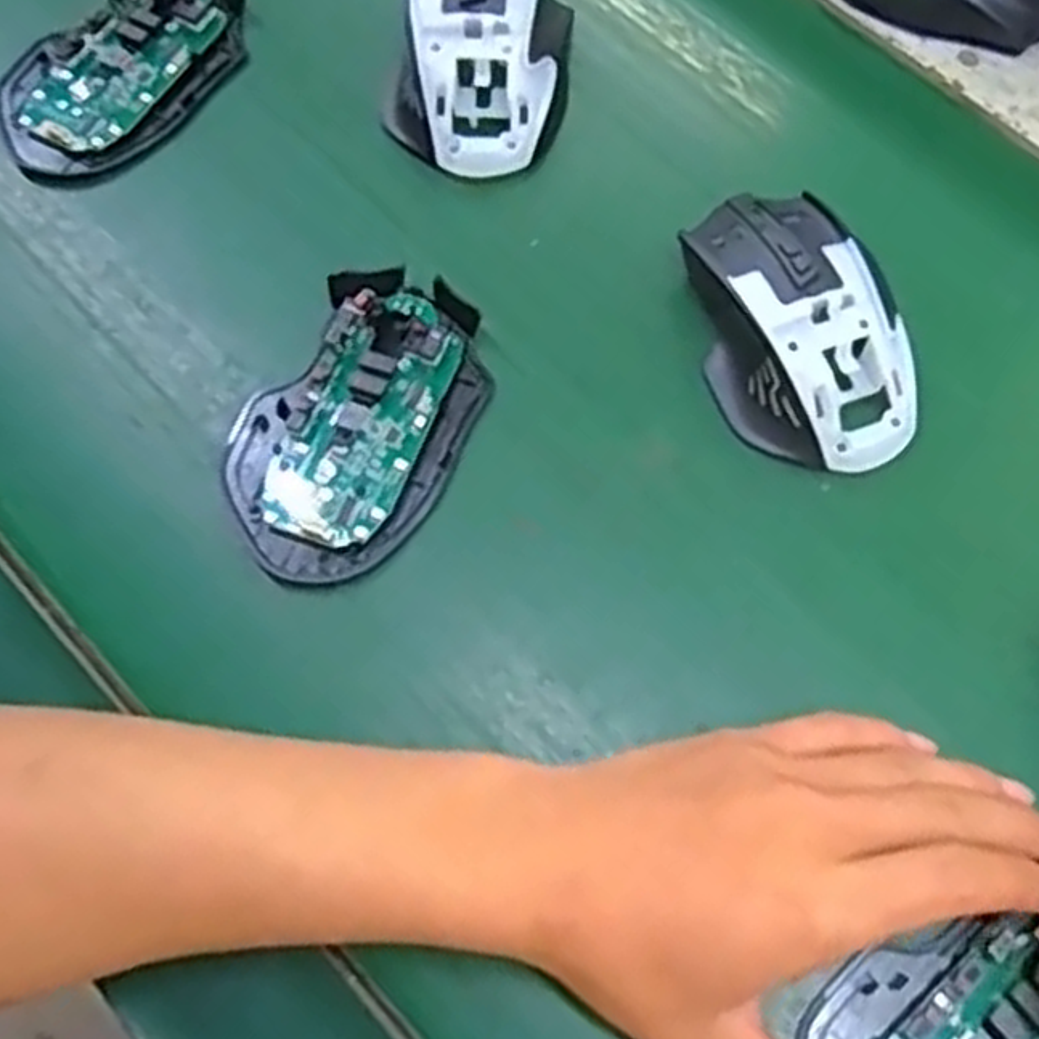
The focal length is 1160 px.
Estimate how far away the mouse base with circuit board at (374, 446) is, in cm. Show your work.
Opposite edges: (451, 287), (262, 570)
Real span ~ 12.0 cm
Span in the image = sqrt((451 - 262)**2 + (570 - 287)**2) = 340 px
Distance = focal length * real span / span in the image = 1160 * 12.0 / 340 = 40.9 cm
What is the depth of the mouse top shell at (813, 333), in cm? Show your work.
Opposite edges: (806, 192), (806, 467)
Real span ~ 10.2 cm
Span in the image = 467 - 192 = 275 px
Distance = focal length * real span / span in the image = 1160 * 10.2 / 275 = 43.0 cm
